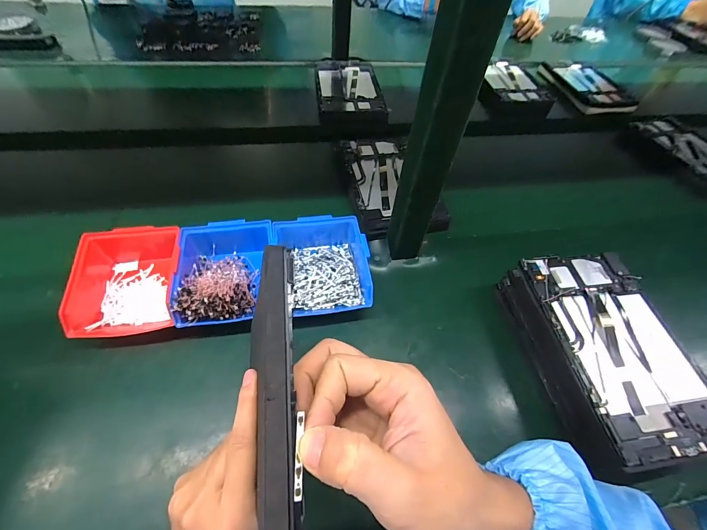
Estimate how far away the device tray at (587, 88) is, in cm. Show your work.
Endpoints: (545, 61), (619, 113)
True size ≈ 25.5 cm
Size in pixels = √((619 − 545)² + (113 − 61)²) = 90 px
Focal length ≈ 330 px
Depth = focal length × true size ÷ size in pixels = 330 × 25.5 ÷ 90 = 93.5 cm
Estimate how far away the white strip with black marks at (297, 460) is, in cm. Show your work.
Endpoints: (300, 411), (297, 502)
True size ≈ 4.3 cm
Size in pixels = √((300 − 297)² + (502 − 411)²) = 91 px
Depth = focal length × true size ÷ size in pixels = 330 × 4.3 ÷ 91 = 15.6 cm
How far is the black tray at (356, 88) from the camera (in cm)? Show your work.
Endpoints: (315, 91), (381, 91)
True size ≈ 16.5 cm
Size in pixels = 381 − 315 = 66 px
Depth = focal length × true size ÷ size in pixels = 330 × 16.5 ÷ 66 = 82.5 cm
